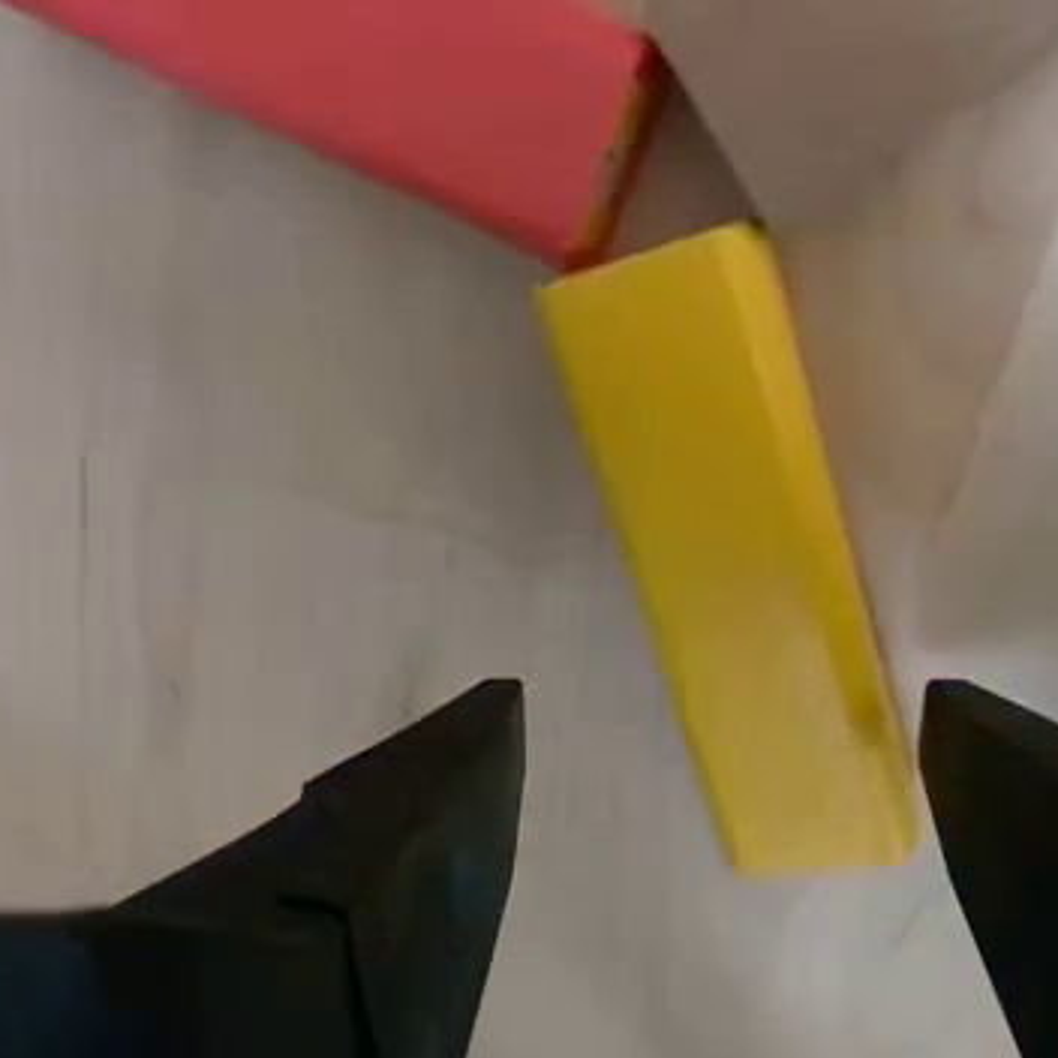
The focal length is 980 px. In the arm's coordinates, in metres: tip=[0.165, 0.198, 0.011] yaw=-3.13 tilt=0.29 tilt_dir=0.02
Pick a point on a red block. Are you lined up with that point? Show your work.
Red block: at (371, 94)
Where the gripper would land: (737, 711)
Gap right in the picture ~ -0.040 m
Gap up in the picture ~ 0.063 m
Picture right, in the arm's axes = (cos(yaw), sin(yaw)) = (cos(-3.13), sin(-3.13)) = (-1.000, -0.012)
Picture up, in the arm's axes = (-sin(yaw), cos(yaw)) = (0.012, -1.000)
Move = gap right * picture right + gap up * picture up = -0.040 * (-1.000, -0.012) + 0.063 * (0.012, -1.000) = (0.041, -0.063) m
Goal = tip + move = (0.165, 0.198) + (0.041, -0.063) = (0.206, 0.135) m
Distance to move = sqrt(0.041**2 + (-0.063)**2) = 0.075 m
Lined up (within 0.02 m)? 0.075 >= 0.02, so no
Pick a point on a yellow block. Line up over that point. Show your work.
Yellow block: at (728, 542)
Where the gripper would land: (737, 711)
Gap right in the picture ~ -0.002 m
Gap up in the picture ~ 0.020 m
Picture right, in the arm's axes = (cos(yaw), sin(yaw)) = (cos(-3.13), sin(-3.13)) = (-1.000, -0.012)
Picture up, in the arm's axes = (-sin(yaw), cos(yaw)) = (0.012, -1.000)
Move = gap right * picture right + gap up * picture up = -0.002 * (-1.000, -0.012) + 0.020 * (0.012, -1.000) = (0.002, -0.020) m
Goal = tip + move = (0.165, 0.198) + (0.002, -0.020) = (0.167, 0.178) m
Distance to move = sqrt(0.002**2 + (-0.020)**2) = 0.02010 m
Lined up before the move (within 0.02 m)? 0.02010 >= 0.02, so no
